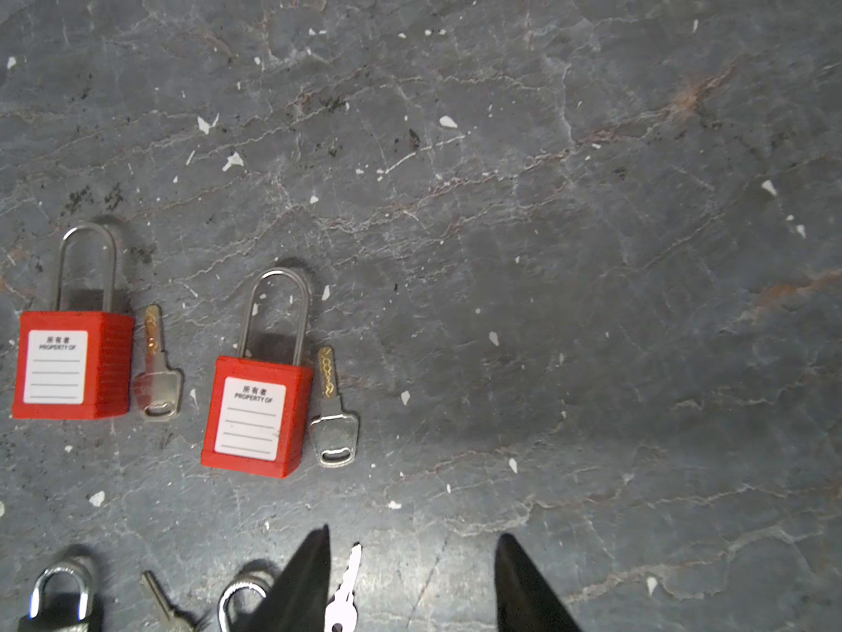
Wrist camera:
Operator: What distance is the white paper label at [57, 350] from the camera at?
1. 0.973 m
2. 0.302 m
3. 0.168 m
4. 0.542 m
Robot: 3.
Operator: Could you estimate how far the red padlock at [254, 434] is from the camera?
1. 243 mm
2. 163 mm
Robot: 2.
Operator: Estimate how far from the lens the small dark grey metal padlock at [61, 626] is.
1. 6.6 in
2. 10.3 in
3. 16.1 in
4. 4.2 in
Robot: 1.
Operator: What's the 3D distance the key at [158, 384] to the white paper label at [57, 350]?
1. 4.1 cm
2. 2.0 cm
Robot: 1.
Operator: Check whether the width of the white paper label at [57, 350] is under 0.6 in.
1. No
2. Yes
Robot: 1.
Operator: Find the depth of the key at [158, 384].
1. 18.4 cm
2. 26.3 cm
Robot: 1.
